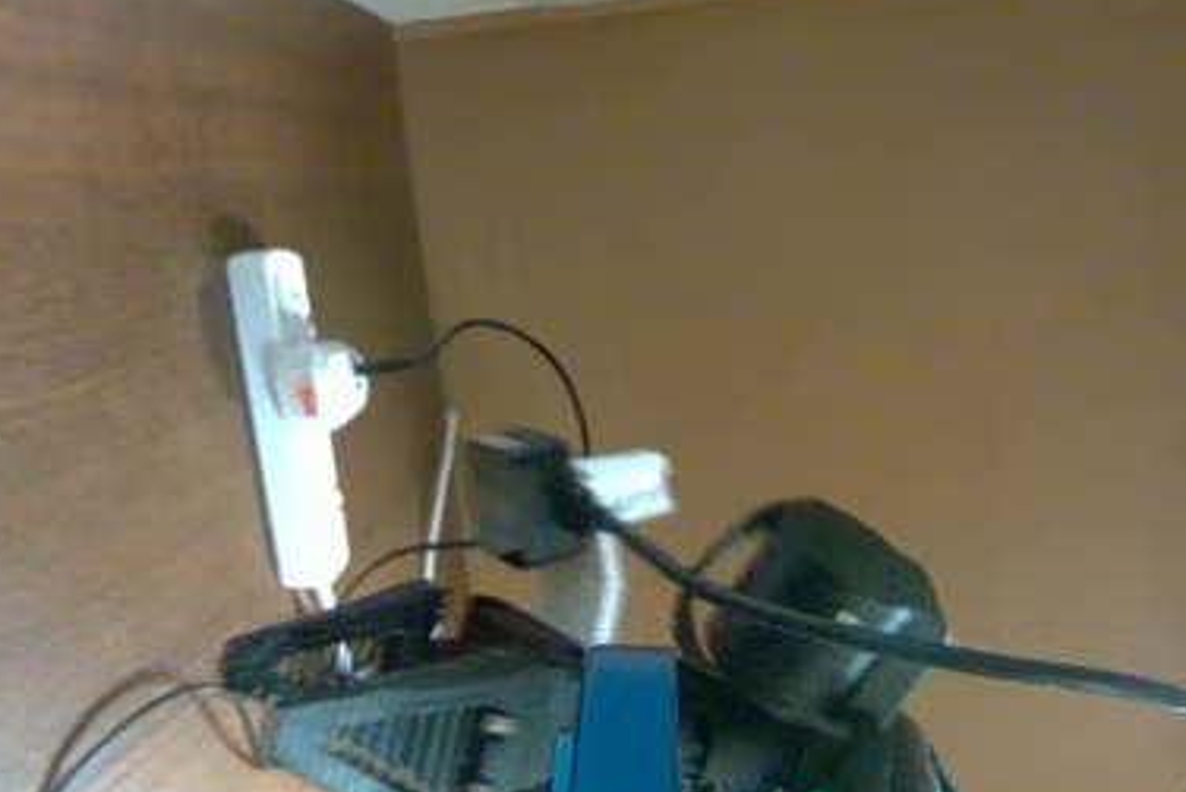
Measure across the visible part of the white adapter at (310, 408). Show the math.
True size ≈ 20.6 cm
Endpoints: (284, 252), (338, 575)
Size in pixels = √((338 - 284)² + (575 - 252)²) = 327 px
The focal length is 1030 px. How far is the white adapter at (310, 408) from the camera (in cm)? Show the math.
Distance = focal length · true size / size in pixels = 1030 · 20.6 / 327 = 64.9 cm
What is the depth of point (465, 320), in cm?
98.8
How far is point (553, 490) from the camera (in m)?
0.330
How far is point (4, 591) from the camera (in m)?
0.397
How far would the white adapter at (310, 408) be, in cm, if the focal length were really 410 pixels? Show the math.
Distance = focal length · true size / size in pixels = 410 · 20.6 / 327 = 25.8 cm
